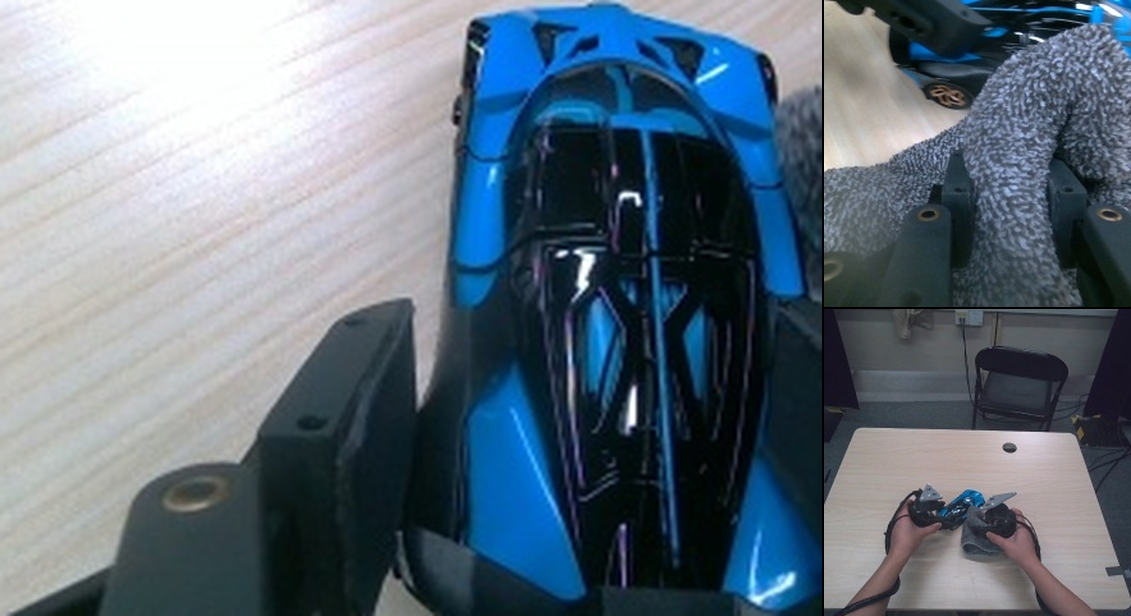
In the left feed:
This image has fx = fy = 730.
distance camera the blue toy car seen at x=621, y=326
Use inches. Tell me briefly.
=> The camera sees the blue toy car seen at x=621, y=326 at a depth of 3.5 inches.
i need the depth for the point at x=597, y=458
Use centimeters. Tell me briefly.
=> In this image, the depth of the point at x=597, y=458 is roughly 8.4 centimeters.
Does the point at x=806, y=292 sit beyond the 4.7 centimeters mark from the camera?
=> yes
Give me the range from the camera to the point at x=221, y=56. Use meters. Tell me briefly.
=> From the lens, the point at x=221, y=56 is about 0.191 meters away.
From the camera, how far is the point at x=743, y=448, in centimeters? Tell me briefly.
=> From the lens, the point at x=743, y=448 is about 8.4 centimeters away.
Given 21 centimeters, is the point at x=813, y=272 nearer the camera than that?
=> yes
